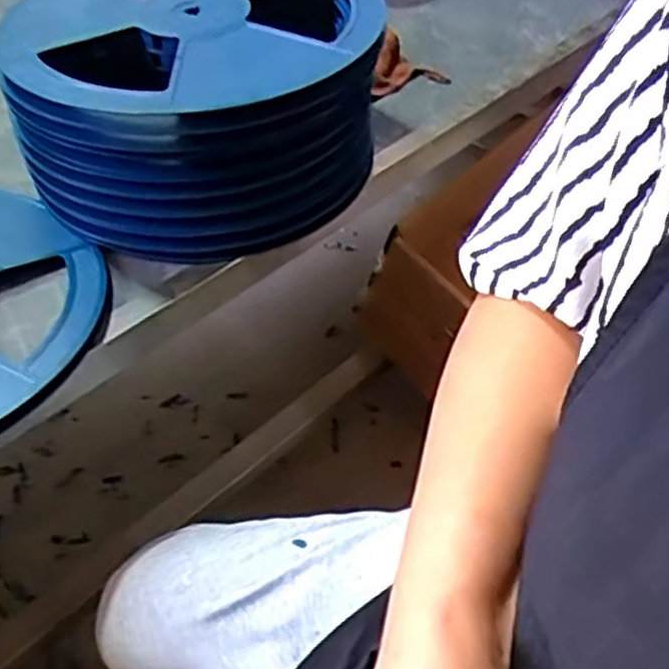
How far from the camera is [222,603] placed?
0.550 m

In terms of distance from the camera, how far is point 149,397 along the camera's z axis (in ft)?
3.602

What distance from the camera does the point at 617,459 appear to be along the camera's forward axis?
0.781ft

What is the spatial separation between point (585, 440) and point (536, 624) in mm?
61

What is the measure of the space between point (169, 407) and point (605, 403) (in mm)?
895

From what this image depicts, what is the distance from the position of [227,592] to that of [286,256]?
285 mm

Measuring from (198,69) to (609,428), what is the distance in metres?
0.439

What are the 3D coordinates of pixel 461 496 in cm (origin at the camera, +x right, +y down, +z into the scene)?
(4.8, 6.1, 29.9)

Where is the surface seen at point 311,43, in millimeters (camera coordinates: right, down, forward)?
(-18, -228, 611)

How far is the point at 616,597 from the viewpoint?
0.728 feet

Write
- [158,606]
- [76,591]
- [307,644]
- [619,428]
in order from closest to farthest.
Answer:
[619,428], [307,644], [158,606], [76,591]

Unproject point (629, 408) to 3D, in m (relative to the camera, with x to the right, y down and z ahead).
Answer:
(0.090, 0.022, 0.239)

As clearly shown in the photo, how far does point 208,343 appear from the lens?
109.7cm

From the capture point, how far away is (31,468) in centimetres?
102.4

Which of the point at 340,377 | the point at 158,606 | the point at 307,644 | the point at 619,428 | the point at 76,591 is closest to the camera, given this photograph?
the point at 619,428

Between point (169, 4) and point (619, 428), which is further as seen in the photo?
point (169, 4)

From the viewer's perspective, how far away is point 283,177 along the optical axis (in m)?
0.633

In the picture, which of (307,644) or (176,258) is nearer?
(307,644)

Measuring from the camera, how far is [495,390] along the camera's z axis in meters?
0.332

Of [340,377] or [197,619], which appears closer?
[197,619]

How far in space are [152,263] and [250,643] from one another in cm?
30.7

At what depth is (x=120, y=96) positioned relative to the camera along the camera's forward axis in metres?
0.561

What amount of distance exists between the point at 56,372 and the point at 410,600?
1.210ft
